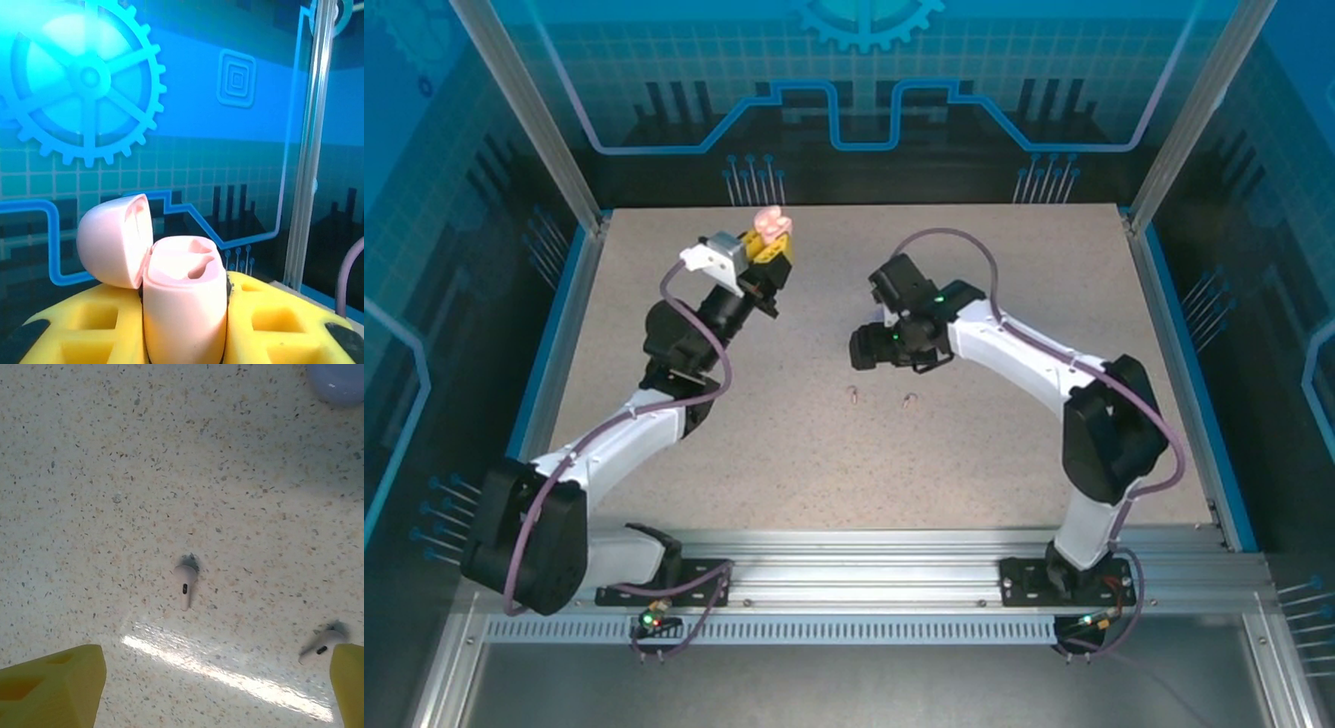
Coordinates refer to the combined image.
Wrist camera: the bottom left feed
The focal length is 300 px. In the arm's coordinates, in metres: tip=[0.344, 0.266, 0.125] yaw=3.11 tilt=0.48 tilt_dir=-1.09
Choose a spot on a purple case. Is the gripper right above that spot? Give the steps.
Purple case: pixel (352, 379)
Where the gripper would land: (257, 592)
Gap right in the picture ≈ 0.054 m
Gap up in the picture ≈ 0.123 m
Picture right, in the arm's axes = (cos(yaw), sin(yaw)) = (cos(3.11), sin(3.11)) = (-1.000, 0.032)
Picture up, in the arm's axes = (-sin(yaw), cos(yaw)) = (-0.032, -1.000)
Move = gap right × picture right + gap up × picture up = 0.054 × (-1.000, 0.032) + 0.123 × (-0.032, -1.000) = (-0.058, -0.121) m
Goal = tip + move = (0.344, 0.266) + (-0.058, -0.121) = (0.286, 0.145) m
Distance to move = √((-0.058)² + (-0.121)²) = 0.134 m
Lined up (within 0.02 m)? 0.134 ≥ 0.02, so no
